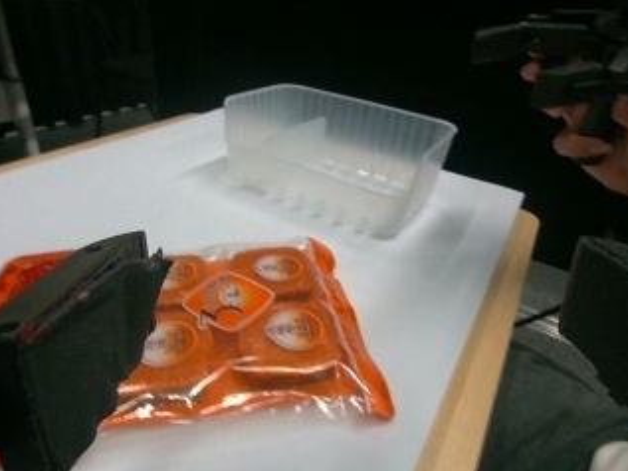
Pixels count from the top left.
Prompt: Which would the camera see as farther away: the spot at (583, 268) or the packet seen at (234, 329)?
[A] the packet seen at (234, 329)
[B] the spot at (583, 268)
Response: A

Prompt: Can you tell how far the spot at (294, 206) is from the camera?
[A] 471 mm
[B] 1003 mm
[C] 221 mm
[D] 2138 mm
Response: A

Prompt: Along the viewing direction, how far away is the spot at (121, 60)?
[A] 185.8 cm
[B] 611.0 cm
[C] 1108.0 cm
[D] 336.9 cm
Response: A

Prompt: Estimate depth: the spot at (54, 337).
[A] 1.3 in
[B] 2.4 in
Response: B

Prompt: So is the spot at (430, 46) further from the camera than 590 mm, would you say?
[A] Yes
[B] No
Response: A

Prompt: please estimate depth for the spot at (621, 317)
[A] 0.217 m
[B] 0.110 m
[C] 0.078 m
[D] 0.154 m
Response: C

